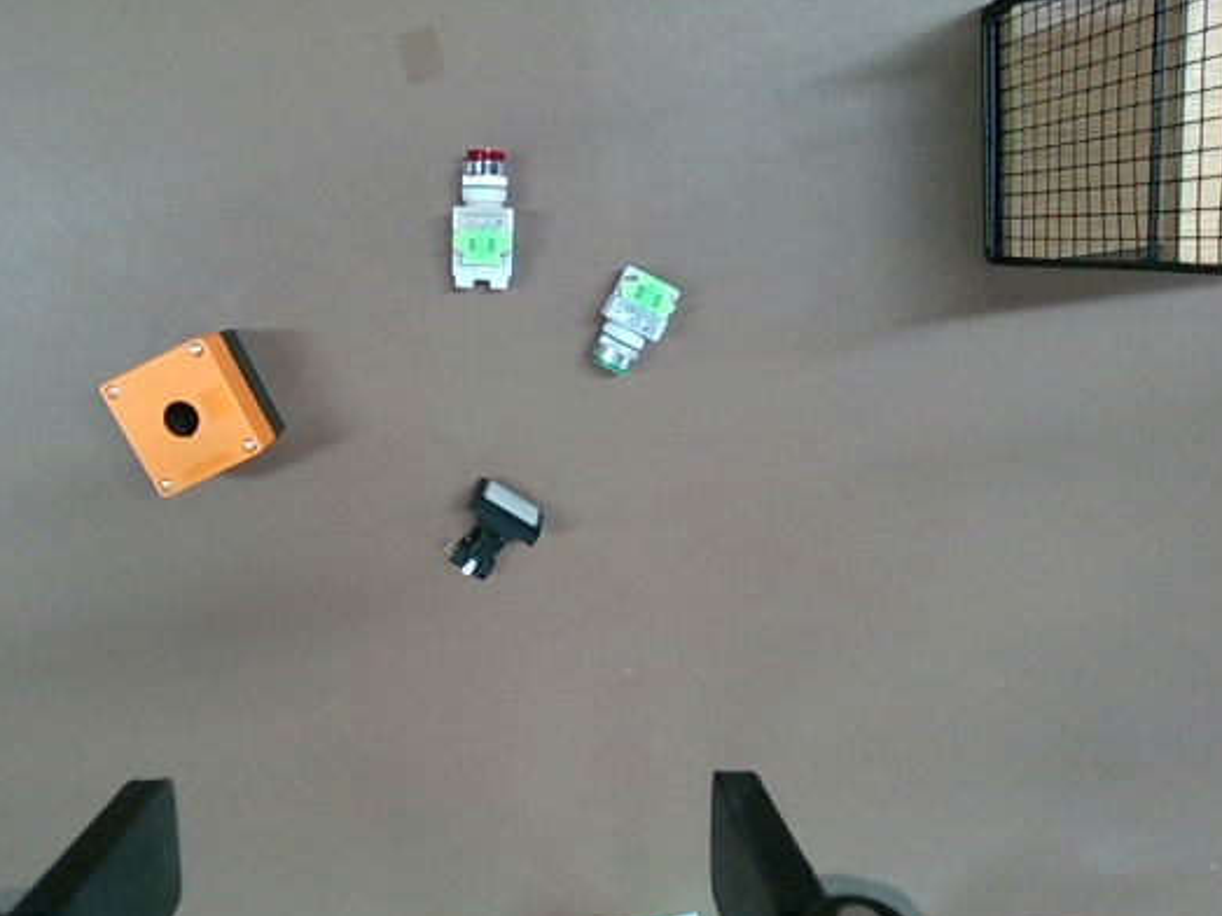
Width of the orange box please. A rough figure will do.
88 millimetres
